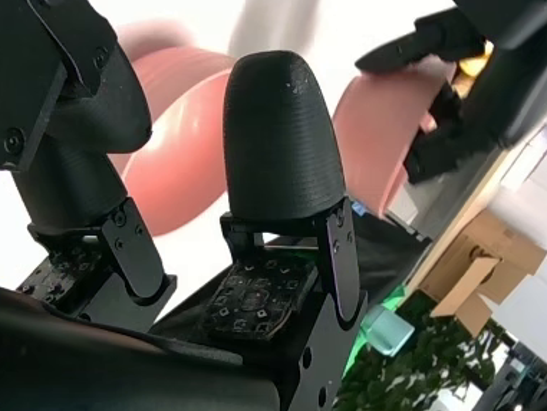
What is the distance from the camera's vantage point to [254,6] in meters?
0.366

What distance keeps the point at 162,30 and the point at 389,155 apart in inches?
6.31

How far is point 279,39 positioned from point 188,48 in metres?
0.117

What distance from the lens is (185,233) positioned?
0.486m

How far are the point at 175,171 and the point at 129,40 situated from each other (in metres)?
0.101

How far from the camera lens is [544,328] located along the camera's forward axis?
7.173 ft

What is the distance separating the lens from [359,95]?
1.255ft

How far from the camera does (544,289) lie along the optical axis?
2.152 metres

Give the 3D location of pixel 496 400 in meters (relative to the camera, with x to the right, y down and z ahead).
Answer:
(1.718, 1.502, 4.205)

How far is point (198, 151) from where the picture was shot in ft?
1.269

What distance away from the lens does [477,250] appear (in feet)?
7.094

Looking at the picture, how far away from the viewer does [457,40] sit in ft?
1.140

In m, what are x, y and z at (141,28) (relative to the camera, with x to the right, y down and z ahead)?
(-0.068, -0.091, 0.300)

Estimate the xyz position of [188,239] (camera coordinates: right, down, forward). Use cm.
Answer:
(-7.4, 3.0, 49.8)

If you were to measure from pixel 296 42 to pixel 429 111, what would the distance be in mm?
124

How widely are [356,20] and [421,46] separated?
14.6 centimetres

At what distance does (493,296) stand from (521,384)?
2414 mm

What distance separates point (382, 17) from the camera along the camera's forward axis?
532mm
